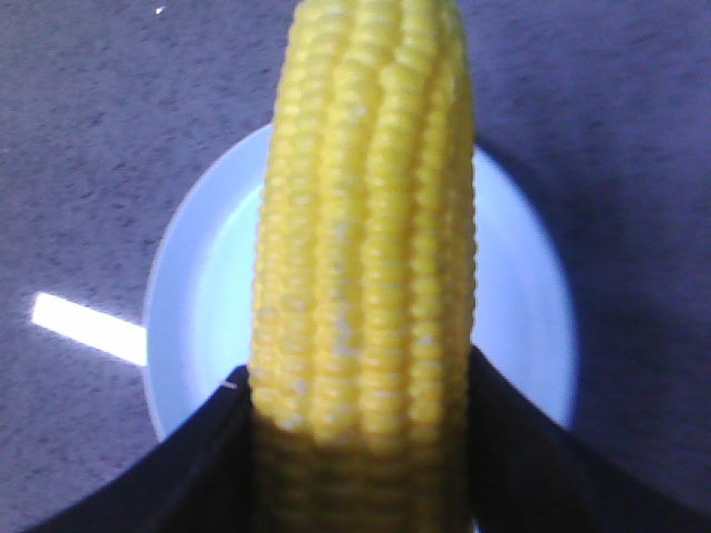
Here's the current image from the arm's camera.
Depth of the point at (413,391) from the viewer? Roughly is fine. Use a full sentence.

In this image, the depth of the point at (413,391) is roughly 9 cm.

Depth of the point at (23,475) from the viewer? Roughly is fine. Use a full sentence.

In this image, the depth of the point at (23,475) is roughly 30 cm.

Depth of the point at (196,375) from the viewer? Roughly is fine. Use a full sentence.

In this image, the depth of the point at (196,375) is roughly 25 cm.

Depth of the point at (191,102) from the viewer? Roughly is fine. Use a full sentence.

In this image, the depth of the point at (191,102) is roughly 30 cm.

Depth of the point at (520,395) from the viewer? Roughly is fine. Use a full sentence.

In this image, the depth of the point at (520,395) is roughly 10 cm.

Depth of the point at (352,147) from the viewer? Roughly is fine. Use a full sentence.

In this image, the depth of the point at (352,147) is roughly 10 cm.

